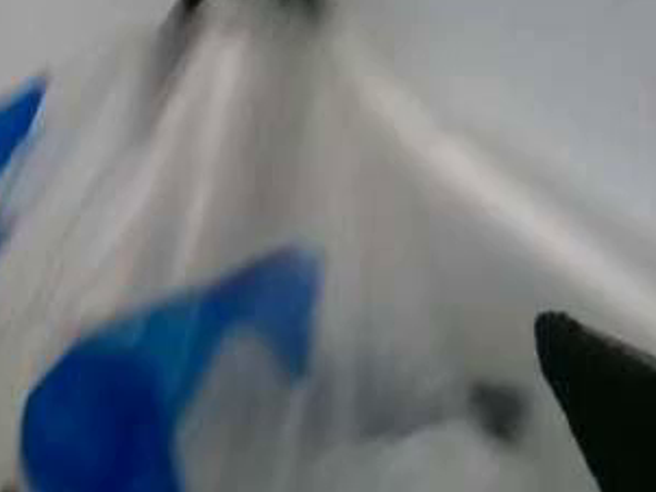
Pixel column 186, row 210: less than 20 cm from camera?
nope
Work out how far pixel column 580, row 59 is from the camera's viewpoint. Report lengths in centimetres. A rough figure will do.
27 cm
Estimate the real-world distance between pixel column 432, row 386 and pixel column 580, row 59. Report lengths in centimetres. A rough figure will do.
10 cm
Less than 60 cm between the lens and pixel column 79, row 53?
yep
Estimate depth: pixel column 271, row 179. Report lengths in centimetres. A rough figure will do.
30 cm
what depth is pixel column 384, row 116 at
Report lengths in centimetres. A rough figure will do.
28 cm
